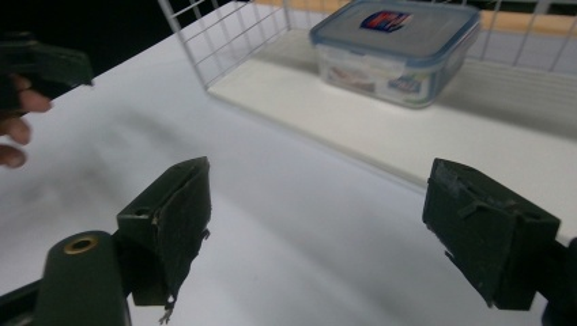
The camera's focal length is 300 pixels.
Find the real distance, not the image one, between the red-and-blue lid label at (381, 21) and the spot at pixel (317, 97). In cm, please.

8.5

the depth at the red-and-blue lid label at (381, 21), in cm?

25.4

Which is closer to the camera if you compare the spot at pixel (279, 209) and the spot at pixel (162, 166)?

spot at pixel (279, 209)

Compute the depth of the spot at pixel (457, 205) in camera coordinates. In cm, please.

8.0

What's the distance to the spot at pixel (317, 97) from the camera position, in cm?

28.7

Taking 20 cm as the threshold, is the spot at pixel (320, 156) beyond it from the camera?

yes

